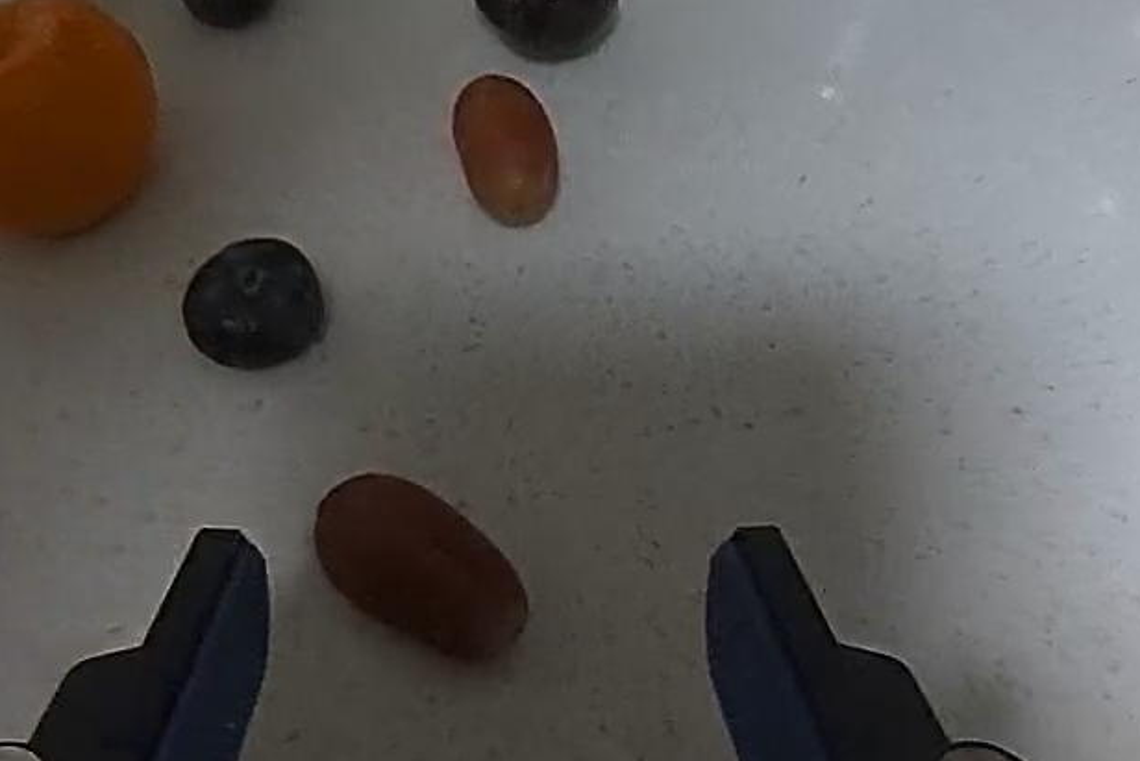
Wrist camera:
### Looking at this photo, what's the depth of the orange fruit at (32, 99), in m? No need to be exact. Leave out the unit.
0.18

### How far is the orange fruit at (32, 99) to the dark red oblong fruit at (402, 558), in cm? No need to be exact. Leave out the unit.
10

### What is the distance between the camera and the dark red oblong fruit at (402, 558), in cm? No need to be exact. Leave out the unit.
15

